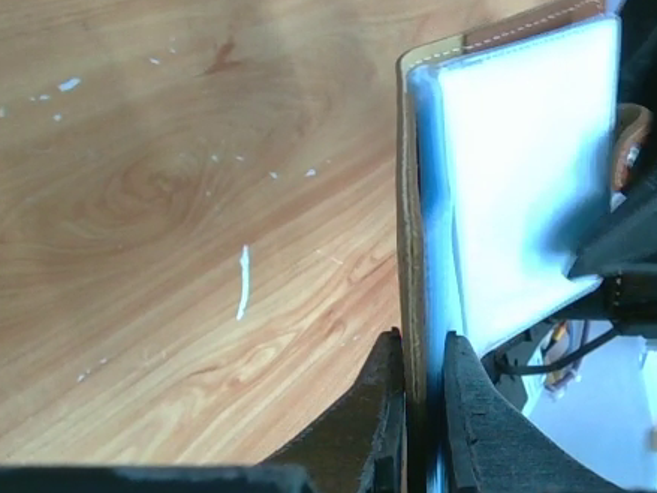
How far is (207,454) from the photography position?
0.934 feet

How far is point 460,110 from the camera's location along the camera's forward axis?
148mm

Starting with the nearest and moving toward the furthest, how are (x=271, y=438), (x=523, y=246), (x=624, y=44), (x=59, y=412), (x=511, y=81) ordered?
1. (x=511, y=81)
2. (x=523, y=246)
3. (x=624, y=44)
4. (x=59, y=412)
5. (x=271, y=438)

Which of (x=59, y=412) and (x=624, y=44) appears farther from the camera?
(x=59, y=412)

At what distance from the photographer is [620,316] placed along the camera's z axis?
1.567 feet

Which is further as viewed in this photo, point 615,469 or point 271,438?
point 615,469

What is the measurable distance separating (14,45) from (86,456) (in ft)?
0.470

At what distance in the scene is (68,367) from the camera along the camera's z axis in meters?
0.242

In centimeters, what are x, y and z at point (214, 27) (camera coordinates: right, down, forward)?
(-4.8, -9.6, 29.8)

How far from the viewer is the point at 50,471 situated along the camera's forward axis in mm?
37

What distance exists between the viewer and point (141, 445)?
26.2cm

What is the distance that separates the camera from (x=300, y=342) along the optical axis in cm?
33.0

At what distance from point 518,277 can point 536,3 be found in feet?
1.553

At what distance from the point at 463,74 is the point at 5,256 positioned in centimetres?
16.4

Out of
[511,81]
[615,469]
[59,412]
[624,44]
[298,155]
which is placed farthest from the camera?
[615,469]

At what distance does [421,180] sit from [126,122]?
165 mm

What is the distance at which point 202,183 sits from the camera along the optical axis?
290 mm

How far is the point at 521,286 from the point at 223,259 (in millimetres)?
149

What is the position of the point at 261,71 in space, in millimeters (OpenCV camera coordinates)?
(-30, -83, 317)

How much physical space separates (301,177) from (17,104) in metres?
0.135

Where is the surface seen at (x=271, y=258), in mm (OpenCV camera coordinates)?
(-26, 6, 318)

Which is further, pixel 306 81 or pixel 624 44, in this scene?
pixel 306 81

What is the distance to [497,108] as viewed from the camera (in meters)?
0.154
